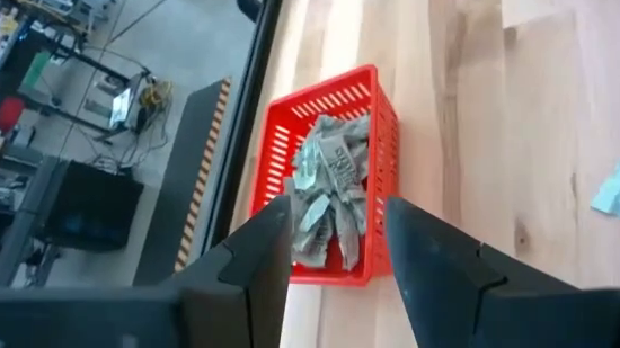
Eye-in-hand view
What direction, left or right, puts the gripper in line with the red basket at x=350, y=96? -> right
What's the approach-axis offset to the red basket from the fingertips (cm)? Leave out the unit. -> 19.1
